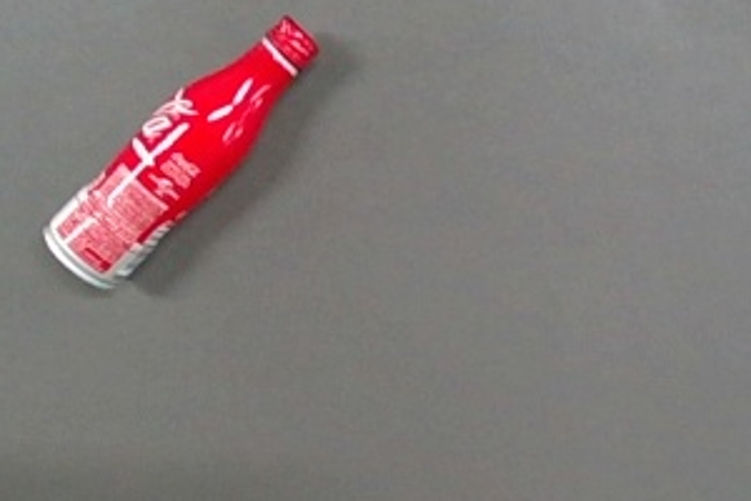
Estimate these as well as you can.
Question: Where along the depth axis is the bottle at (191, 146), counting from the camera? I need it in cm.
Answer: 52.3cm

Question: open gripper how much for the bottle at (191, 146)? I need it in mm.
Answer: 50mm

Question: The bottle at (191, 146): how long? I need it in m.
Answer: 0.189m

